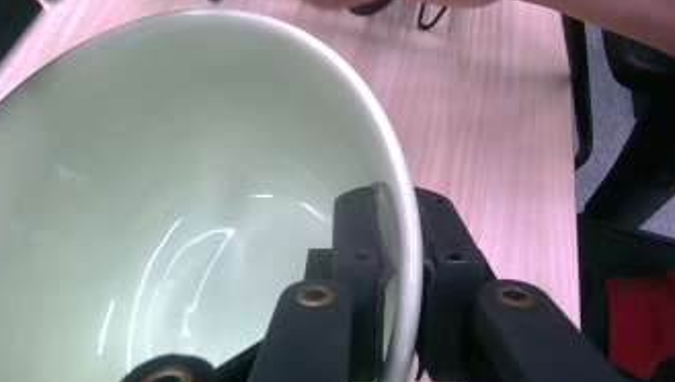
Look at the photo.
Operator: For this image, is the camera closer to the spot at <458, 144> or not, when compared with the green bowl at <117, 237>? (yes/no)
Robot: No
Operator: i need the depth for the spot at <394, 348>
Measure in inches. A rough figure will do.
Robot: 3in
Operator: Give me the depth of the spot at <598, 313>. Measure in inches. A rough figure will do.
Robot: 13in
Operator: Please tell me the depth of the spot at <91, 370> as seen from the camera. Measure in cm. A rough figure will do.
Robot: 15cm
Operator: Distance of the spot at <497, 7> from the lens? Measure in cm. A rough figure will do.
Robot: 31cm
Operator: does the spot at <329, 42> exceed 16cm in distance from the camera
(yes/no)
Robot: Yes
